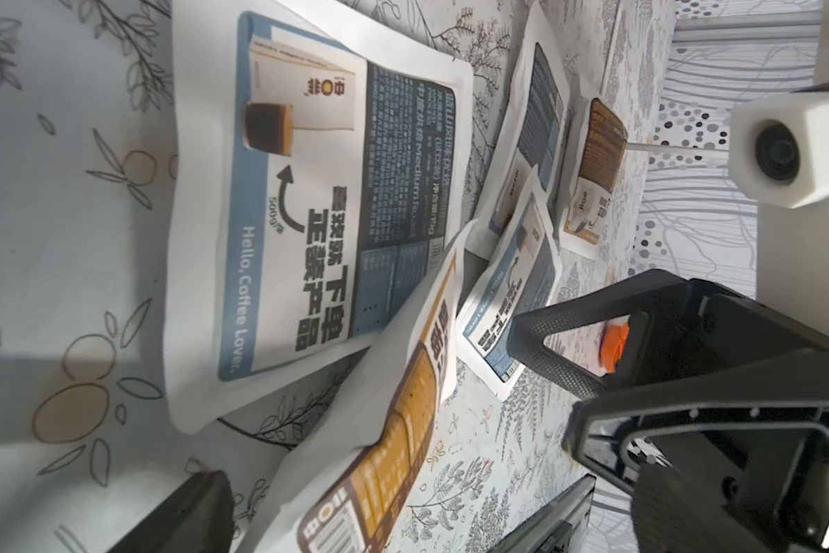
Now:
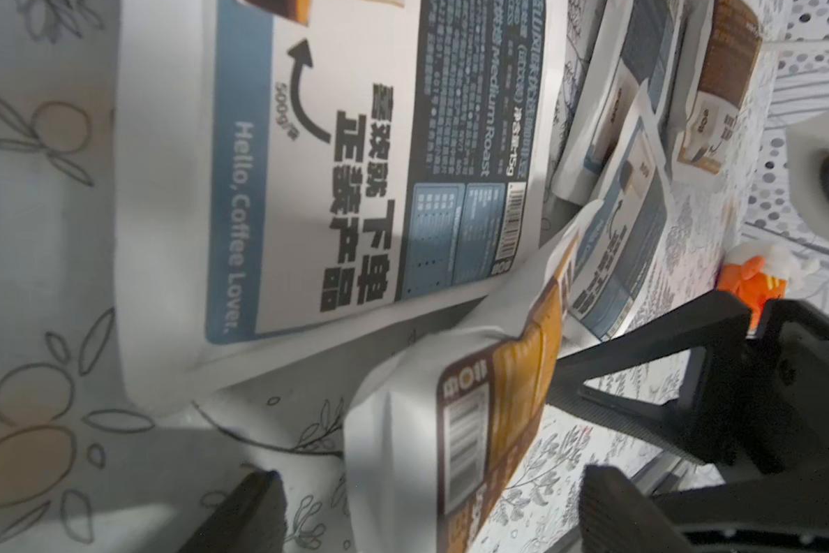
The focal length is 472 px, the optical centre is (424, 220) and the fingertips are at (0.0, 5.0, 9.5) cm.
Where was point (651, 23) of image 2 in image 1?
[541, 123]
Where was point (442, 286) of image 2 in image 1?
[380, 323]
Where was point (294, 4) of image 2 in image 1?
[281, 144]
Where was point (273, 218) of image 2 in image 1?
[265, 289]
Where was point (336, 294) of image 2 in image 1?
[307, 337]
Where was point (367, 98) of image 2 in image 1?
[329, 197]
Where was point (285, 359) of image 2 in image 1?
[270, 388]
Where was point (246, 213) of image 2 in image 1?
[248, 288]
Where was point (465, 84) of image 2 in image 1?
[397, 175]
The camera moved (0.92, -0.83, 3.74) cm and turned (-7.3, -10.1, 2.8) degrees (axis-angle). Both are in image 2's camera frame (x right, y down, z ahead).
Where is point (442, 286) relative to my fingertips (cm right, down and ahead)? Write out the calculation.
Same point in image 1: (380, 323)
Lens distortion: small, but non-square pixels can throw off triangulation
Depth by eye ≈ 11.9 cm
Right of the camera = (x − centre x) × depth ÷ focal length = (442 − 424) × 11.9 ÷ 472 = 0.5 cm
Down from the camera = (y − centre y) × depth ÷ focal length = (286 − 220) × 11.9 ÷ 472 = 1.7 cm
Offset = (right, down, depth) − fingertips = (0.5, 1.7, 11.9) − (0.0, 5.0, 9.5) = (0.5, -3.3, 2.4) cm
Between the fingers? no
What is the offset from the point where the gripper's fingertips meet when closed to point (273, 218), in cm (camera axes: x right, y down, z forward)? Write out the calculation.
Same point in image 1: (265, 289)
Lens distortion: small
Without the rotation = (265, 289) rotated by (7.3, 10.1, -2.8) degrees = (356, 232)
Shift in x = 356 − 273 = 83 px
Pixels from centre = 356 − 424 = -68 px
Depth = (focal length × move right − pixels from centre × move ahead) ÷ shift = (472 × 0.92 − (-68) × 3.74) ÷ 83 = (434.24 − (-254.32)) ÷ 83 = 688.56 ÷ 83 = 8.3 cm
Right of the camera = (x − centre x) × depth ÷ focal length = (273 − 424) × 8.3 ÷ 472 = -2.7 cm
Down from the camera = (y − centre y) × depth ÷ focal length = (218 − 220) × 8.3 ÷ 472 = 0.0 cm
Offset = (right, down, depth) − fingertips = (-2.7, 0.0, 8.3) − (0.0, 5.0, 9.5) = (-2.7, -5.0, -1.2) cm
Between the fingers? no
